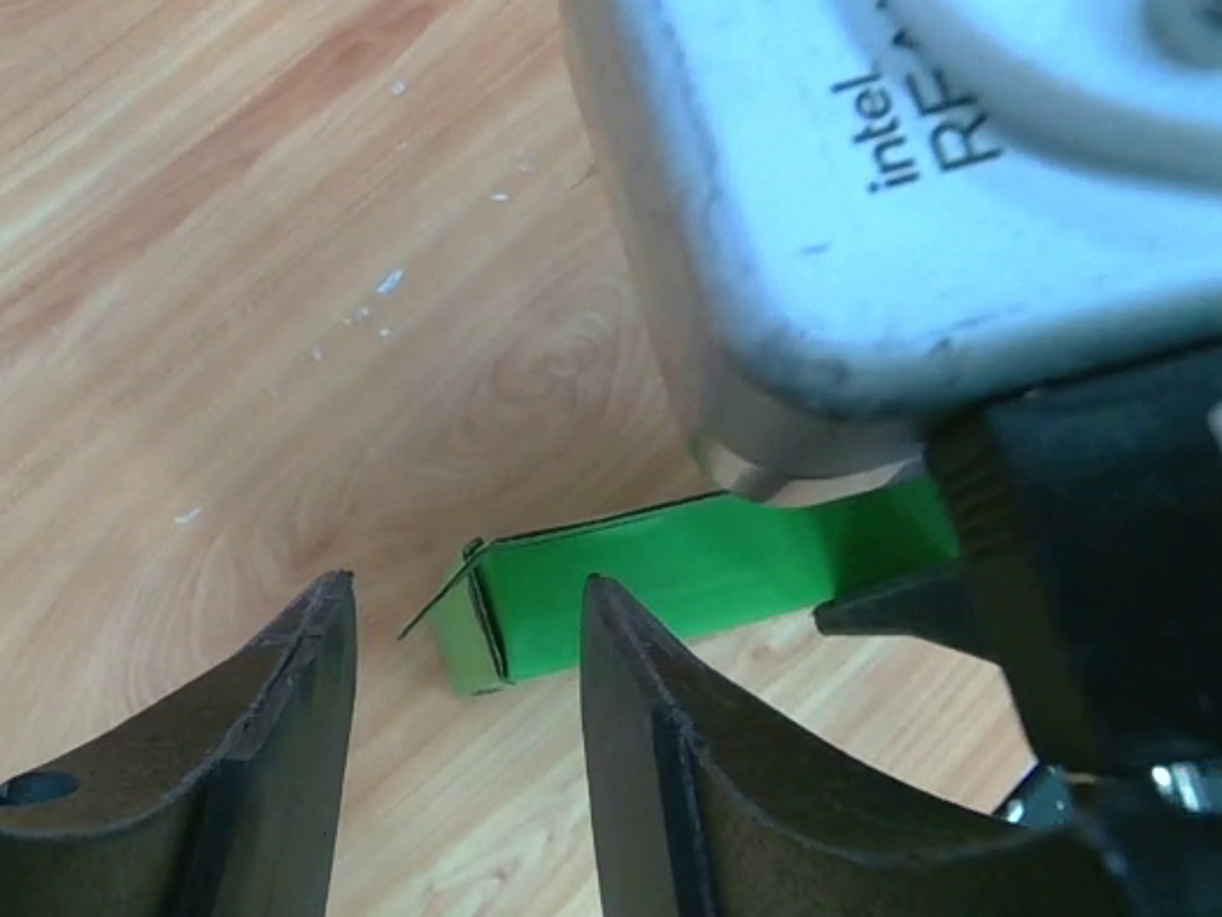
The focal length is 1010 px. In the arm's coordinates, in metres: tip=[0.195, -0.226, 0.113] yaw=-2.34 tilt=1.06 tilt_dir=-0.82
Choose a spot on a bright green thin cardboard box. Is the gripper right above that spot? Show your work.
Bright green thin cardboard box: at (727, 562)
Going straight down, the gripper lands at: (426, 616)
Gap right in the image: about 0.049 m
Gap up in the image: about 0.007 m
Image right, in the arm's axes = (cos(yaw), sin(yaw)) = (cos(-2.34), sin(-2.34)) = (-0.696, -0.718)
Image up, in the arm's axes = (-sin(yaw), cos(yaw)) = (0.718, -0.696)
Move = gap right * image right + gap up * image up = 0.049 * (-0.696, -0.718) + 0.007 * (0.718, -0.696) = (-0.029, -0.040) m
Goal = tip + move = (0.195, -0.226) + (-0.029, -0.040) = (0.166, -0.266) m
Distance to move = sqrt((-0.029)^2 + (-0.040)^2) = 0.049 m
Lined up (within 0.02 m)? 0.049 >= 0.02, so no
